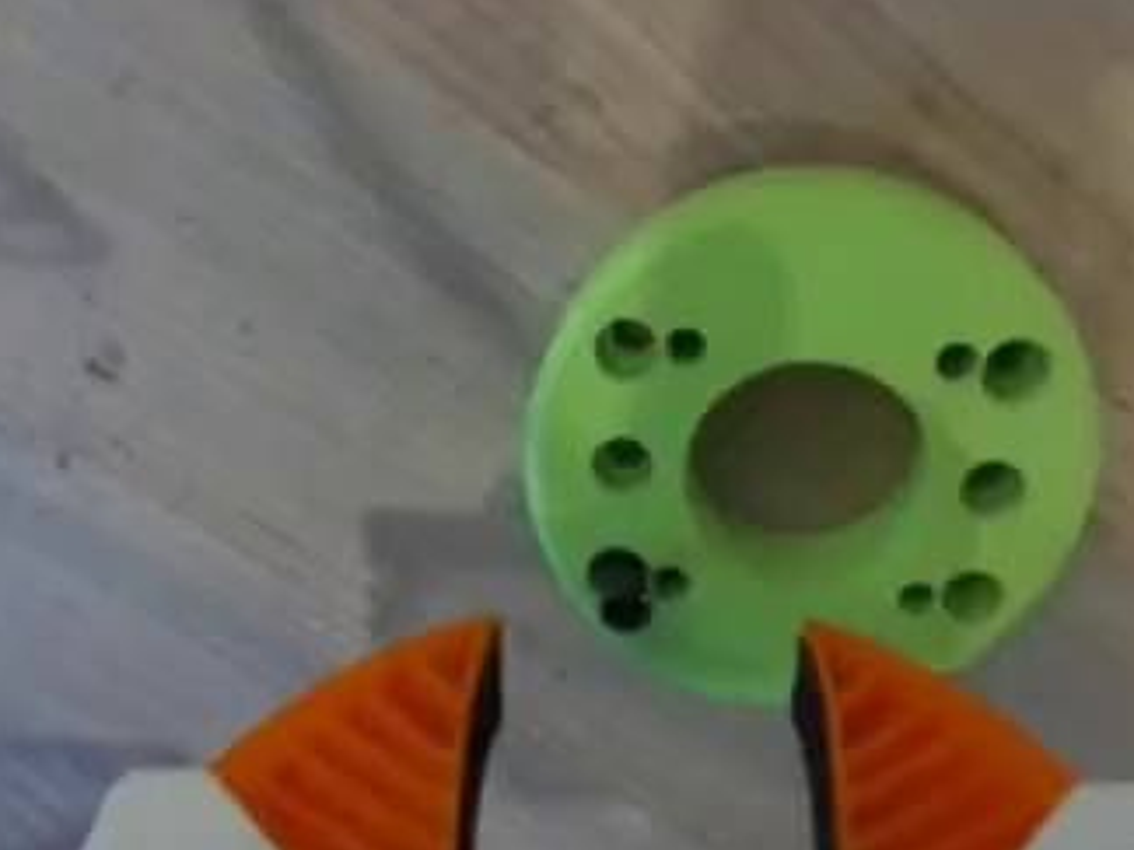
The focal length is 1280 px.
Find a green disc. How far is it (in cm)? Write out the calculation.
Position in the image: (810, 267)
Opposite edges: (525, 482), (1089, 376)
Size in the image = sqrt((1089 - 525)^2 + (482 - 376)^2) = 574 px
Actual size: about 8.6 cm
Distance from the camera = focal length * actual size / size in the image = 1280 * 8.6 / 574 = 19.2 cm
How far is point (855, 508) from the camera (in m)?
0.218
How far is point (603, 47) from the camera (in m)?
0.190
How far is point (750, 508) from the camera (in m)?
0.219
